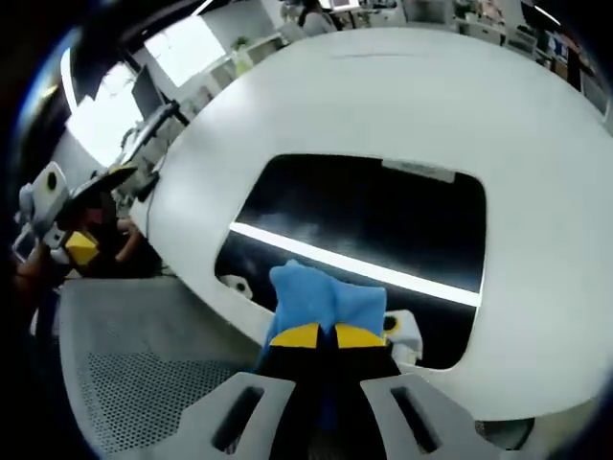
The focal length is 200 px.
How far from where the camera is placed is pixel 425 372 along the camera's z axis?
0.096 m

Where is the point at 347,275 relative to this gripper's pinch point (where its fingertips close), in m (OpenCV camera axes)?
(0.010, -0.026, 0.013)

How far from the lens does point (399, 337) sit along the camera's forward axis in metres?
0.109

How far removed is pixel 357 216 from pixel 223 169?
8.77 inches

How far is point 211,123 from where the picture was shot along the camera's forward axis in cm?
42.0

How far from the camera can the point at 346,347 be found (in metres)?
0.081

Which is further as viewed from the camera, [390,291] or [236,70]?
[236,70]

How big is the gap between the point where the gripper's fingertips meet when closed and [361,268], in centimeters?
3.8

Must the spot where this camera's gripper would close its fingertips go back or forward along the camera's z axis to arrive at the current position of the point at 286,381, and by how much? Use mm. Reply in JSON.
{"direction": "back", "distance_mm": 71}

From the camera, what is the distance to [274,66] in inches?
20.47

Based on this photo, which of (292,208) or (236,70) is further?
(236,70)

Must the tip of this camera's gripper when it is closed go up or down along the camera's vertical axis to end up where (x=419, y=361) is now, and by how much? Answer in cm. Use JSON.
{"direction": "down", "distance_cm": 2.7}

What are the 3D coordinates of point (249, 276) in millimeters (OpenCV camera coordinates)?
(-59, 37, 168)

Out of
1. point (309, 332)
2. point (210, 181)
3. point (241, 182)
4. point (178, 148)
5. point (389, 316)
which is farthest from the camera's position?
point (178, 148)

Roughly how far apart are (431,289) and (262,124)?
0.330 metres

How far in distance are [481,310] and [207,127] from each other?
1.976ft

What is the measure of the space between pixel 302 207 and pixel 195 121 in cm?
63.1

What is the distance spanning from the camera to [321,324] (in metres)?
0.106

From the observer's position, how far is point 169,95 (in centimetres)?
279.3

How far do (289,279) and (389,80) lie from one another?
1.115 feet

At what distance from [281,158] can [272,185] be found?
41 millimetres

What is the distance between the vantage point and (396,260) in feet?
0.436

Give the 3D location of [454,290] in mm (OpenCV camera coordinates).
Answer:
(92, 38, 109)

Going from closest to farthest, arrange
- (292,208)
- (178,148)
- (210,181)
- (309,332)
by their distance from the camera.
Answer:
(309,332) < (292,208) < (210,181) < (178,148)

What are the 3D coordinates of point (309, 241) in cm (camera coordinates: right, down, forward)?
(-0.6, 0.6, 16.2)

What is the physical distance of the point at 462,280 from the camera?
0.358ft

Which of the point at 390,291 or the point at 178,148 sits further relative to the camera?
the point at 178,148
